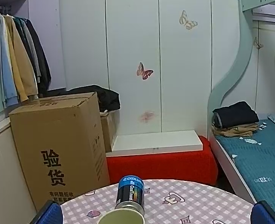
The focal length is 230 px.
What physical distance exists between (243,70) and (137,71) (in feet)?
2.720

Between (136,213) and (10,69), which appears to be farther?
(10,69)

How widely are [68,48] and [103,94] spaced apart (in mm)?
487

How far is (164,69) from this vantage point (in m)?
1.751

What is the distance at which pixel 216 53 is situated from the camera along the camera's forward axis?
1.697 meters

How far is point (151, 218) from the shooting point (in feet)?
1.609

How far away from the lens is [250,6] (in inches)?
55.13

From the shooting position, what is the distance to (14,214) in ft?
3.537

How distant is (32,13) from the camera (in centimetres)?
157.2

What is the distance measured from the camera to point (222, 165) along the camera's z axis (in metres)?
1.447

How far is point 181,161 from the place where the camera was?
5.022ft

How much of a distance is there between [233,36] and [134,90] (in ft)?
2.879

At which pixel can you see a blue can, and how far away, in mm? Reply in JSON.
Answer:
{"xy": [131, 194], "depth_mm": 485}

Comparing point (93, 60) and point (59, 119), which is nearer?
point (59, 119)

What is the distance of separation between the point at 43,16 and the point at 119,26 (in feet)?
1.947

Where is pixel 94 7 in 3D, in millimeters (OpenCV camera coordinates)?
(-334, -796, 1637)

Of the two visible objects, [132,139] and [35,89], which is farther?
[132,139]

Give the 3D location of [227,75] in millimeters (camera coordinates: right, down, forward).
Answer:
(687, -290, 1716)
